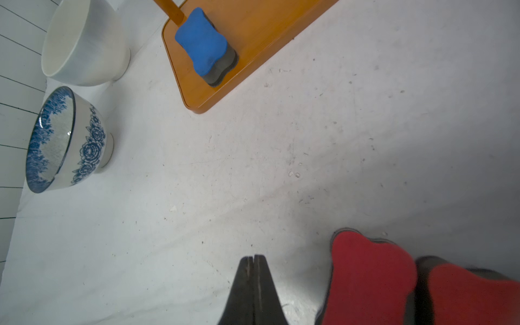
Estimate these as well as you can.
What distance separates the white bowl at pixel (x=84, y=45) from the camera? Somewhere near 208 mm.
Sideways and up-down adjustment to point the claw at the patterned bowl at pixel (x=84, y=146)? The offset is 189 mm left and 13 mm up.
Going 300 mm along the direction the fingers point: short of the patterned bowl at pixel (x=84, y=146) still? Nope
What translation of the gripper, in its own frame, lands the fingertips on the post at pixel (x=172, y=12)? 95 mm left, 139 mm up and 196 mm forward in the hand's frame.
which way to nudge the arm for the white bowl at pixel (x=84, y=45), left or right Confirmed: left.
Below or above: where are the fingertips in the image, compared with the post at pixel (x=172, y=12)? The fingertips appear below the post at pixel (x=172, y=12) in the image.
